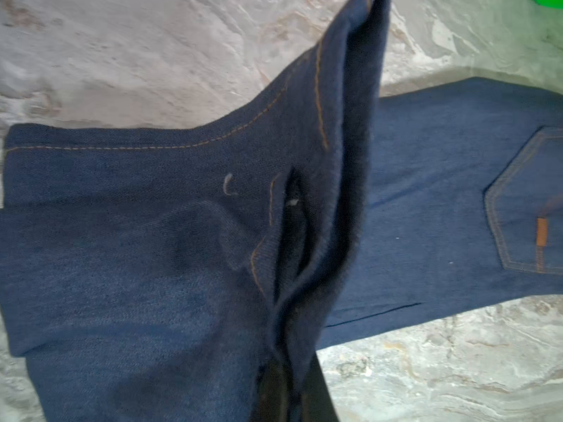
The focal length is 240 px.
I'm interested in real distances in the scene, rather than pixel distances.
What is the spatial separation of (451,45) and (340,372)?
350 millimetres

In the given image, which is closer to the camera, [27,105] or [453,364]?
[27,105]

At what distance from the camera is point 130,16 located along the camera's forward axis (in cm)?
20.9

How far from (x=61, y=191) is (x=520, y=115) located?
42.1 cm

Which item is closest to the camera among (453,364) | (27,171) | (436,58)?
(27,171)

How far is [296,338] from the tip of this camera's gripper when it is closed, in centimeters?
0.9

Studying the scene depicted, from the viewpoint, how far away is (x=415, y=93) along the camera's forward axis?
21.9 cm

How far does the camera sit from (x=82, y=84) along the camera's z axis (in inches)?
8.21

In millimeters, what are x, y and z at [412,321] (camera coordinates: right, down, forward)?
(150, 118, 259)

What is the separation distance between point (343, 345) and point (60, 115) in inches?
13.21

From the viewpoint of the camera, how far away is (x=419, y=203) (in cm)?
24.5

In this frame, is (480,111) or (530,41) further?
(530,41)

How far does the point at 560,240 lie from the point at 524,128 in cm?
13.8

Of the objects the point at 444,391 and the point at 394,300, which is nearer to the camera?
the point at 394,300

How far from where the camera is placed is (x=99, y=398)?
20.3cm

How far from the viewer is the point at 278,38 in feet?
0.732

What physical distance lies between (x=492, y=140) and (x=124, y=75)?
0.347 m

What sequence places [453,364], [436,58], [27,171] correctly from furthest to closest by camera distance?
[453,364] → [436,58] → [27,171]

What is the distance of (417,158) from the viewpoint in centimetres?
22.4

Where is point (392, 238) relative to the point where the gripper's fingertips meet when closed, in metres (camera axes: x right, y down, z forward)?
(0.116, -0.026, 0.153)

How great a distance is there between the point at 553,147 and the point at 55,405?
20.61 inches

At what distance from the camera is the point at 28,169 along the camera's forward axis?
0.200 m

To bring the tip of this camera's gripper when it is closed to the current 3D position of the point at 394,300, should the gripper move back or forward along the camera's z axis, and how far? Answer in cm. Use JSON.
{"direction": "forward", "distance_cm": 15.9}

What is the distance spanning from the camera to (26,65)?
0.203 metres

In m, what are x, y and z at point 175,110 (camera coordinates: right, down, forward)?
(-0.094, -0.083, 0.218)

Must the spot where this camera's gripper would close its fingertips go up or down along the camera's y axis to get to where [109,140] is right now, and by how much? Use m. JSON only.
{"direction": "up", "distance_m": 0.110}

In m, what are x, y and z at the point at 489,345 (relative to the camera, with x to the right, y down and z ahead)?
(0.264, 0.159, 0.282)
